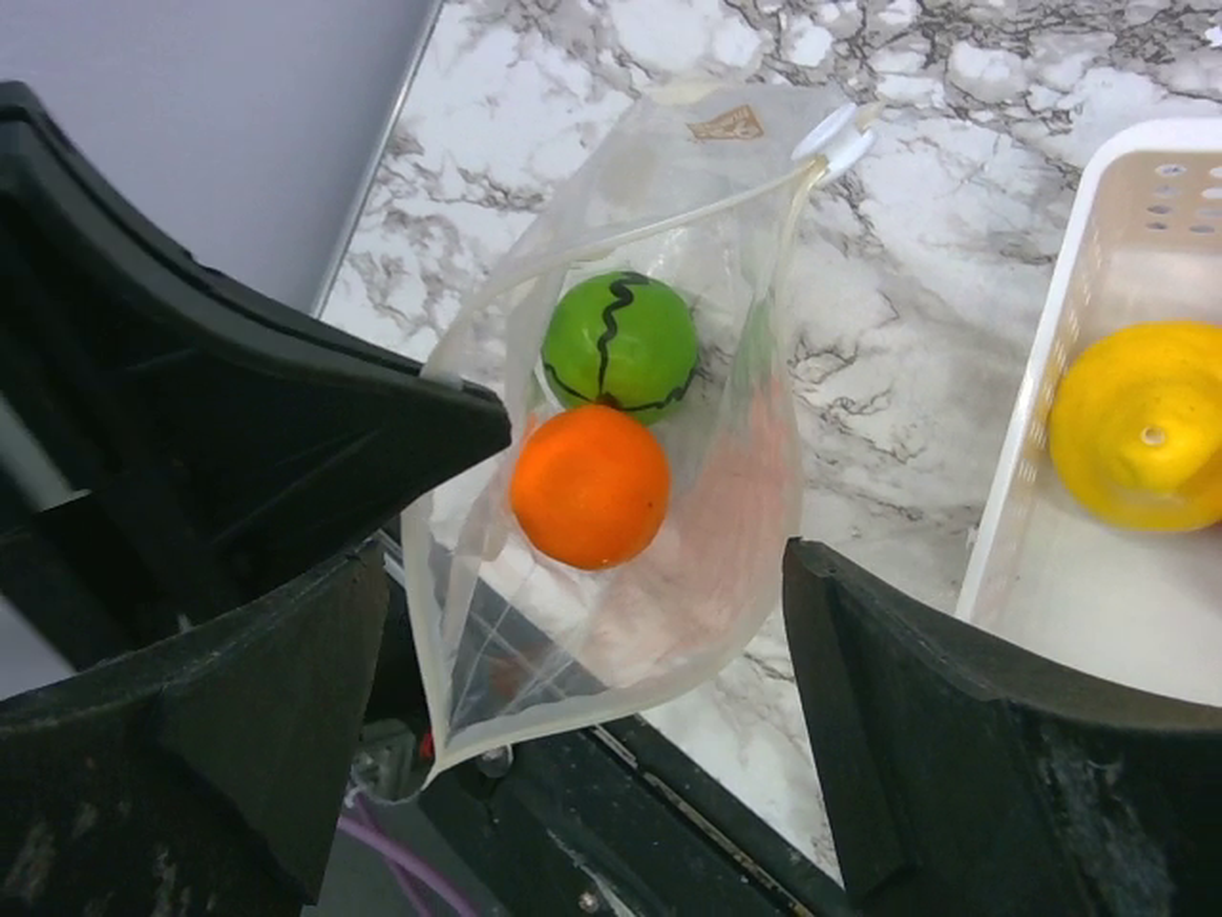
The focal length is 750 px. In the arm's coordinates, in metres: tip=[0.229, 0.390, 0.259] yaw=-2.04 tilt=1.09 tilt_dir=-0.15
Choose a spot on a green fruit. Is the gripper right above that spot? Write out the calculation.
Green fruit: at (621, 348)
Where the gripper would land: (876, 559)
Gap right in the picture ≈ -0.090 m
Gap up in the picture ≈ 0.098 m
Picture right, in the arm's axes = (cos(yaw), sin(yaw)) = (cos(-2.04), sin(-2.04)) = (-0.452, -0.892)
Picture up, in the arm's axes = (-sin(yaw), cos(yaw)) = (0.892, -0.452)
Move = gap right × picture right + gap up × picture up = -0.090 × (-0.452, -0.892) + 0.098 × (0.892, -0.452) = (0.128, 0.036) m
Goal = tip + move = (0.229, 0.390) + (0.128, 0.036) = (0.357, 0.426) m
Length of the move = √(0.128² + 0.036²) = 0.133 m
Lined up (within 0.02 m)? 0.133 ≥ 0.02, so no
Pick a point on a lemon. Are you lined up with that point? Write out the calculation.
Lemon: at (1135, 419)
Where the gripper would land: (876, 559)
Gap right in the picture ≈ 0.103 m
Gap up in the picture ≈ 0.041 m
Picture right, in the arm's axes = (cos(yaw), sin(yaw)) = (cos(-2.04), sin(-2.04)) = (-0.452, -0.892)
Picture up, in the arm's axes = (-sin(yaw), cos(yaw)) = (0.892, -0.452)
Move = gap right × picture right + gap up × picture up = 0.103 × (-0.452, -0.892) + 0.041 × (0.892, -0.452) = (-0.010, -0.110) m
Goal = tip + move = (0.229, 0.390) + (-0.010, -0.110) = (0.219, 0.280) m
Length of the move = √((-0.010)² + (-0.110)²) = 0.110 m
Lined up (within 0.02 m)? 0.110 ≥ 0.02, so no
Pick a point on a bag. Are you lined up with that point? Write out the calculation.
Bag: at (537, 648)
Where the gripper would land: (876, 559)
Gap right in the picture ≈ -0.205 m
Gap up in the picture ≈ -0.050 m
Picture right, in the arm's axes = (cos(yaw), sin(yaw)) = (cos(-2.04), sin(-2.04)) = (-0.452, -0.892)
Picture up, in the arm's axes = (-sin(yaw), cos(yaw)) = (0.892, -0.452)
Move = gap right × picture right + gap up × picture up = -0.205 × (-0.452, -0.892) + (-0.050) × (0.892, -0.452) = (0.048, 0.205) m
Goal = tip + move = (0.229, 0.390) + (0.048, 0.205) = (0.277, 0.595) m
Length of the move = √(0.048² + 0.205²) = 0.211 m
Lined up (within 0.02 m)? 0.211 ≥ 0.02, so no
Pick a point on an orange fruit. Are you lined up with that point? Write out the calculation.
Orange fruit: at (592, 476)
Where the gripper would land: (876, 559)
Gap right in the picture ≈ -0.091 m
Gap up in the picture ≈ 0.037 m
Picture right, in the arm's axes = (cos(yaw), sin(yaw)) = (cos(-2.04), sin(-2.04)) = (-0.452, -0.892)
Picture up, in the arm's axes = (-sin(yaw), cos(yaw)) = (0.892, -0.452)
Move = gap right × picture right + gap up × picture up = -0.091 × (-0.452, -0.892) + 0.037 × (0.892, -0.452) = (0.074, 0.064) m
Goal = tip + move = (0.229, 0.390) + (0.074, 0.064) = (0.303, 0.454) m
Length of the move = √(0.074² + 0.064²) = 0.098 m
Lined up (within 0.02 m)? 0.098 ≥ 0.02, so no
